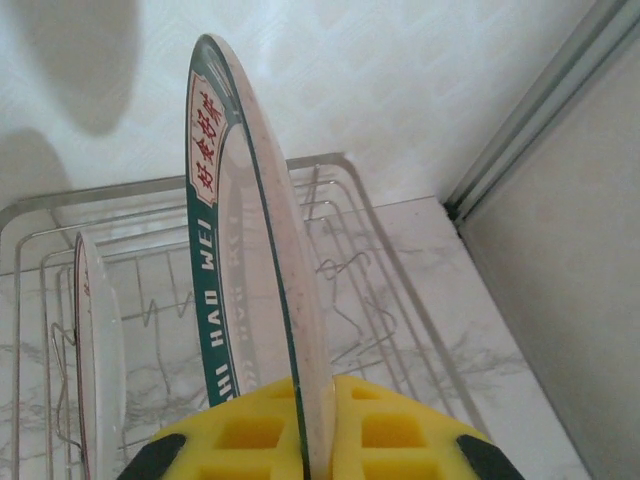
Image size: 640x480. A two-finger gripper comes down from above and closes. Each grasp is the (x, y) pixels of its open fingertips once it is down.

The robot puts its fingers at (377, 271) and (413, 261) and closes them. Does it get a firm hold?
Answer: No

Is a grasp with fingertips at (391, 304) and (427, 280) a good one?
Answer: Yes

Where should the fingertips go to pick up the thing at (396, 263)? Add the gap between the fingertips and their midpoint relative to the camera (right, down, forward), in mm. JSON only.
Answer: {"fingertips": [[387, 283], [410, 265]], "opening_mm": 40, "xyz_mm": [93, 37, 459]}

